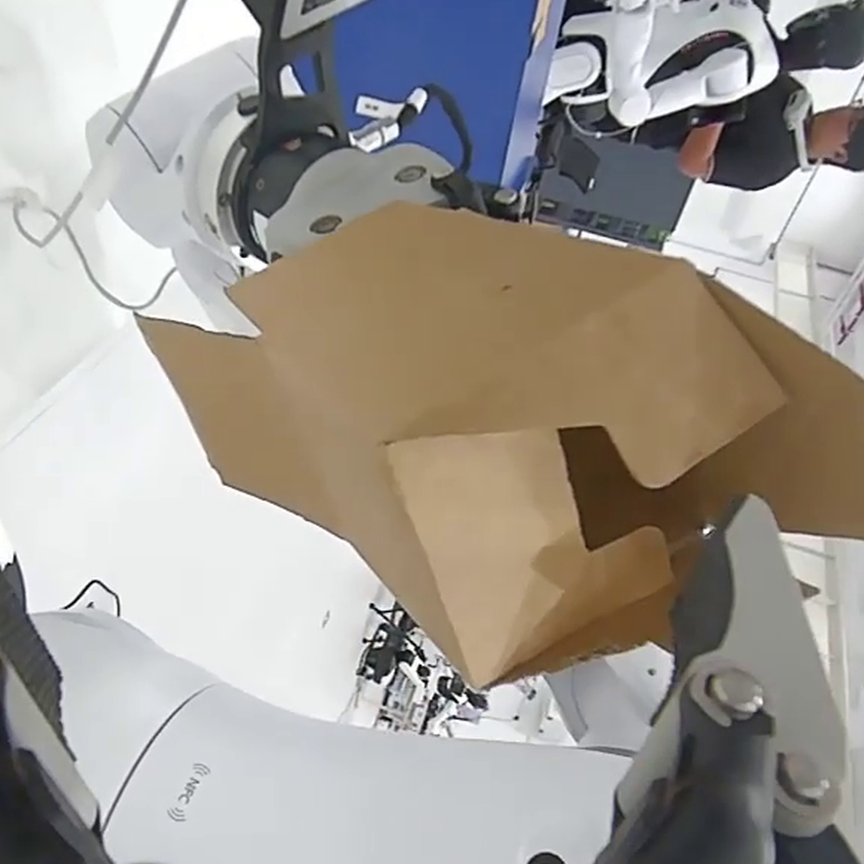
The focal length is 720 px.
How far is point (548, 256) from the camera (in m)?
0.171
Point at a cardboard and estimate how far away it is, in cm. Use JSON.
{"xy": [526, 419], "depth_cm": 13.7}
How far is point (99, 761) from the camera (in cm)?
47.0
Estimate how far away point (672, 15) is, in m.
2.032
